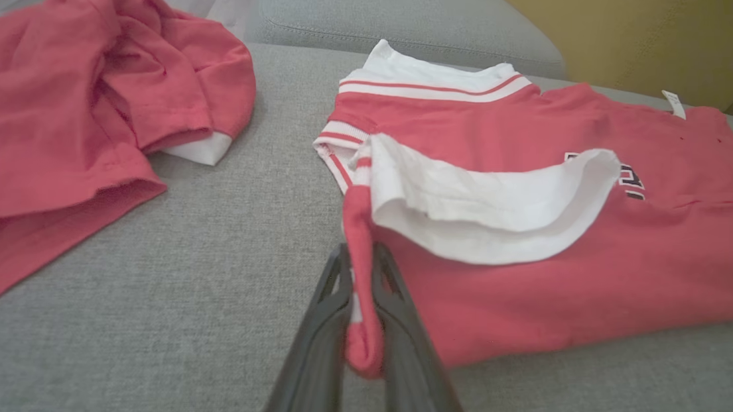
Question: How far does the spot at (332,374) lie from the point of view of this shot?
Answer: About 6.2 cm from the camera.

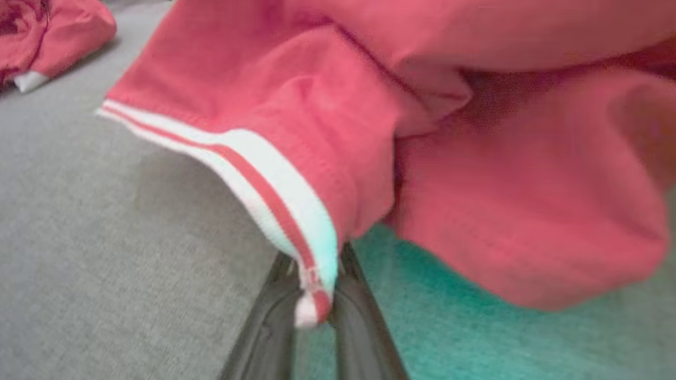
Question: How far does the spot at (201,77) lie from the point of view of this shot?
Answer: About 13.6 cm from the camera.

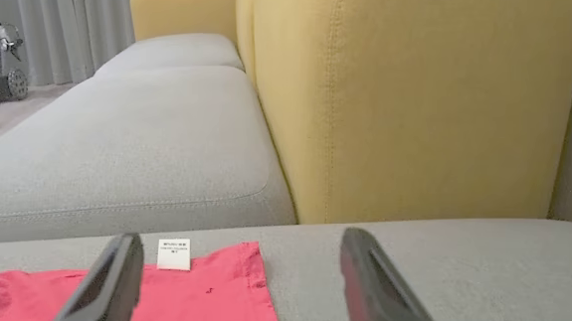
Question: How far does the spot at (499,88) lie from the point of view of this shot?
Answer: About 57.2 cm from the camera.

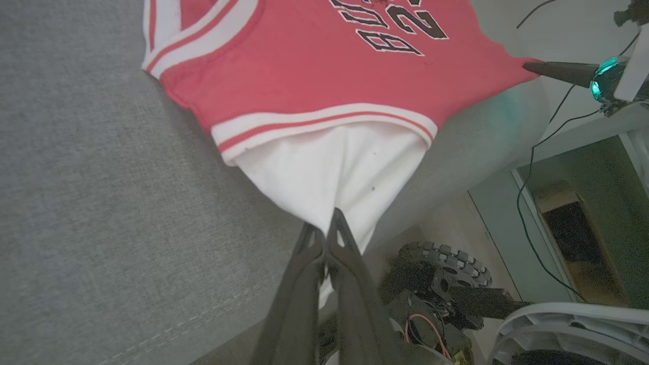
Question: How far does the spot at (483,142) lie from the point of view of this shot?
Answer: About 32.9 cm from the camera.

